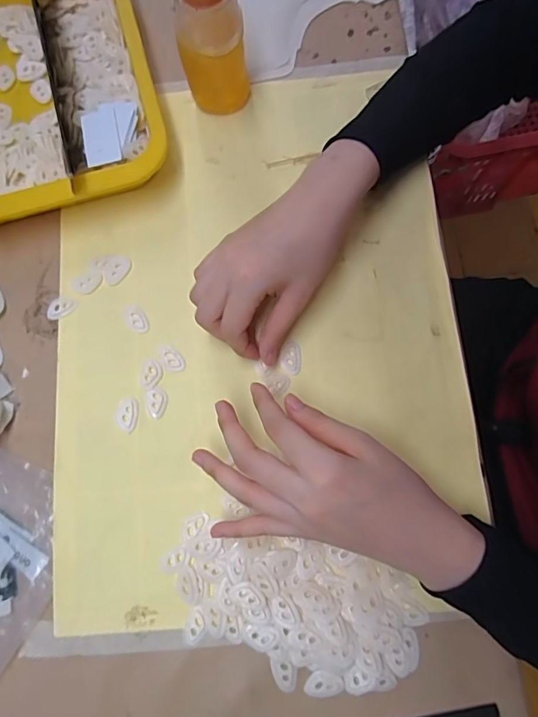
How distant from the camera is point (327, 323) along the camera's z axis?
14.41 inches

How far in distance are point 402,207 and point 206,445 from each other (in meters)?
0.249

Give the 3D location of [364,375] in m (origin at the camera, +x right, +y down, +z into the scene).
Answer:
(0.072, 0.013, 0.358)

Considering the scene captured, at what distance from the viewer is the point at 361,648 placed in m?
0.310

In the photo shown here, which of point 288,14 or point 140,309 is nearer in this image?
point 140,309

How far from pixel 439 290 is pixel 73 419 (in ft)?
0.990

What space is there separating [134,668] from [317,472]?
198 millimetres

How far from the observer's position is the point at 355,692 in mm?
306

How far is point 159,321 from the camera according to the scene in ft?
1.206

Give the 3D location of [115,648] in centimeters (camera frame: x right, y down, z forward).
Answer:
(-10.8, 20.3, 31.4)

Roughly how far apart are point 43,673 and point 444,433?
0.332 metres

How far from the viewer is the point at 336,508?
26.2 cm

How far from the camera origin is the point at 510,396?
0.447 meters

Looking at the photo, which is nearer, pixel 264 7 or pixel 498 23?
pixel 498 23

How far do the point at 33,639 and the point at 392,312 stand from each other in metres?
0.356

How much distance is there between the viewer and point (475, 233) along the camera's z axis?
124.4 cm

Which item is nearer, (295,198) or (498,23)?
(295,198)

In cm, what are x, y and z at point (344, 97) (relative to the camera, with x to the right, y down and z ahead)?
(6.6, -23.1, 41.4)

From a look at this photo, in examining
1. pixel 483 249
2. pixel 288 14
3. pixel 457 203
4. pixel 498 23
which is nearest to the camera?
pixel 498 23

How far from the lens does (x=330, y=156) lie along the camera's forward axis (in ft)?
1.079

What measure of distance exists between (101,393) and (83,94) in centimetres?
26.8

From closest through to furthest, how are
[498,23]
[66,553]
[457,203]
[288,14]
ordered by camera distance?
[66,553] → [498,23] → [288,14] → [457,203]

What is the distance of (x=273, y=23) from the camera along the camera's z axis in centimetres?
42.9
